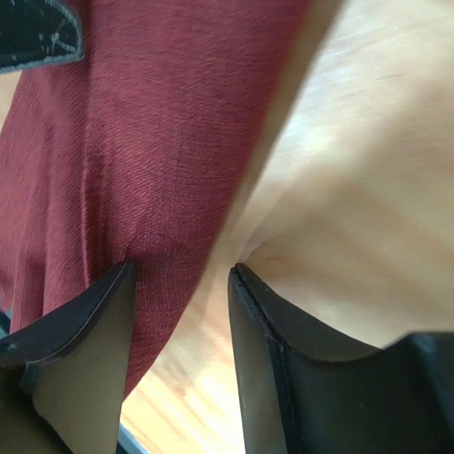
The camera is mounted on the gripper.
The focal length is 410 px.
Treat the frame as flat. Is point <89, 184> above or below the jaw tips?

In the frame, point <89, 184> is above the jaw tips.

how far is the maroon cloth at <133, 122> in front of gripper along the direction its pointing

Roughly 0.037 metres.

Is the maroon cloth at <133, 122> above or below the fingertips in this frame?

The maroon cloth at <133, 122> appears above the fingertips in the frame.

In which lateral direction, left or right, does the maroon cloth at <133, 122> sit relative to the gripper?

Left, no doubt.

